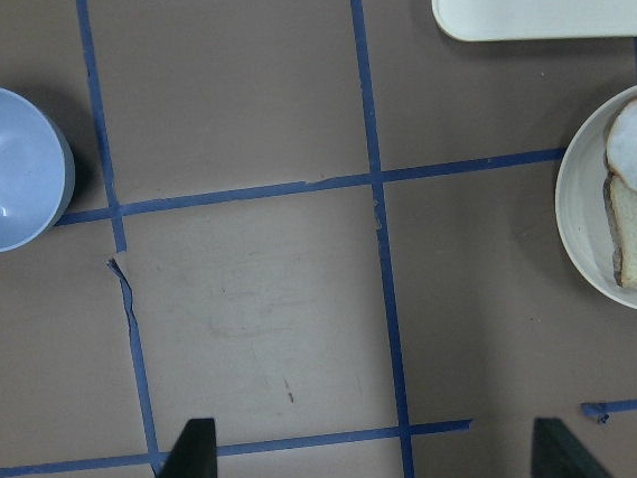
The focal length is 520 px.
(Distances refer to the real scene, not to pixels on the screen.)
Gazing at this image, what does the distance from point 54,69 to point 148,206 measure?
5.75 inches

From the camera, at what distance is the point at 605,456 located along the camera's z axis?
47.5 cm

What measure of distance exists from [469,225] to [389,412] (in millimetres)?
188

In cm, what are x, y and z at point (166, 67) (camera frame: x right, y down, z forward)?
(-13.4, -15.1, 46.4)

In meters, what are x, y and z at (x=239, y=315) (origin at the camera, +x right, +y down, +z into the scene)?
(-0.073, 0.070, 0.480)

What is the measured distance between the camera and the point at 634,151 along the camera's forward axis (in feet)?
1.394

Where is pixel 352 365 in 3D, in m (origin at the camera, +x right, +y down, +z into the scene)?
(0.031, 0.117, 0.479)

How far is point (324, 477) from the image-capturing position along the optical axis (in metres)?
0.489

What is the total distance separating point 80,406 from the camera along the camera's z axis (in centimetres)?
49.4

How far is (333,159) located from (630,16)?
282 millimetres

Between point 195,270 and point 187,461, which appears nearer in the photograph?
point 187,461

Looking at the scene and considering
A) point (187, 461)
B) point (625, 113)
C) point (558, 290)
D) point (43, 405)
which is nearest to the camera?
point (187, 461)

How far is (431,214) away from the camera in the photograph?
46.4 centimetres

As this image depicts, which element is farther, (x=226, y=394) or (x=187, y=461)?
(x=226, y=394)

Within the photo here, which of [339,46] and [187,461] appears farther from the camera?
[339,46]

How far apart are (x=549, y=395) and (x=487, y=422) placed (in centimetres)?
6.2

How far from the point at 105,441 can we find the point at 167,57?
36.1 centimetres

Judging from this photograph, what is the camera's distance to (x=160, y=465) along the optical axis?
0.495 metres

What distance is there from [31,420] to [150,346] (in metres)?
0.138

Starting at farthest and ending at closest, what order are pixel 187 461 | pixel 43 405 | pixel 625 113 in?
pixel 43 405
pixel 625 113
pixel 187 461

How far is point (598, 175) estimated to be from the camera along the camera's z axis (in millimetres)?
446

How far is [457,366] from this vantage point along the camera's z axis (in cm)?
47.4

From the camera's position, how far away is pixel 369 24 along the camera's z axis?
452 millimetres
